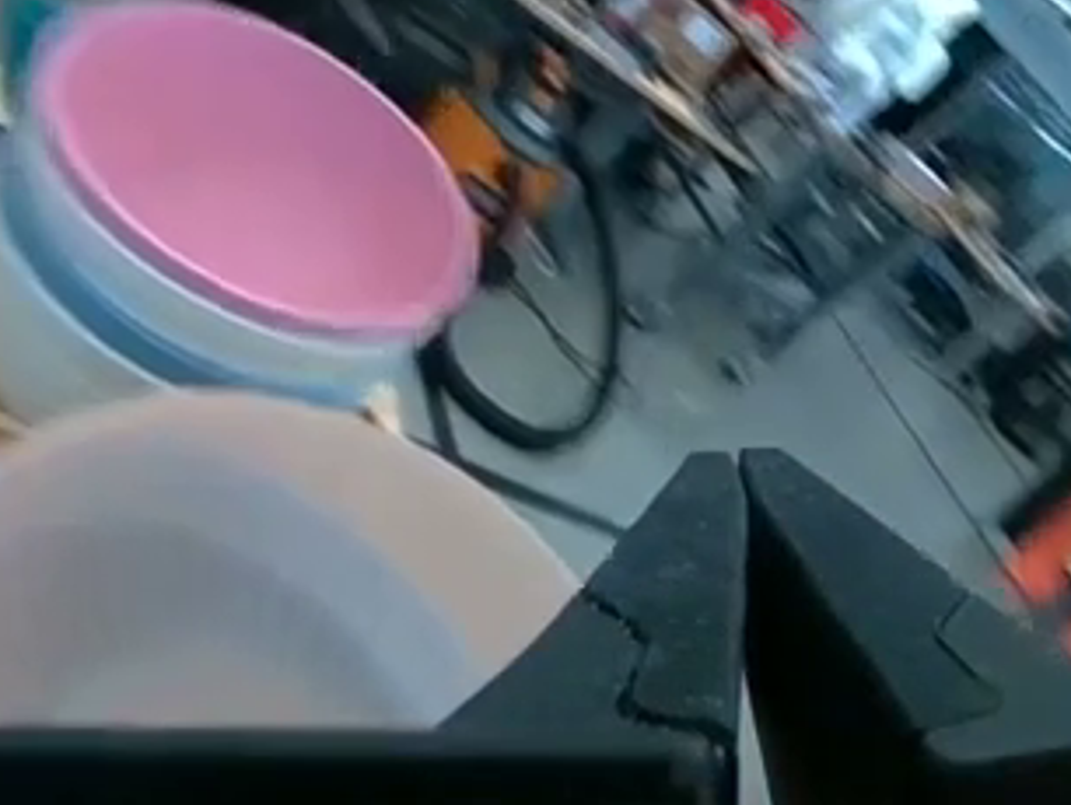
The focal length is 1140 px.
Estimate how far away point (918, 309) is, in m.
6.07
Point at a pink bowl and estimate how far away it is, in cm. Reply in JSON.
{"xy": [257, 173], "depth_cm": 43.0}
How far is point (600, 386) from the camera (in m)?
3.11
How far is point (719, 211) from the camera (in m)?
4.31
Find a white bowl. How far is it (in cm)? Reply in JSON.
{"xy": [288, 358], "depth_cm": 34.1}
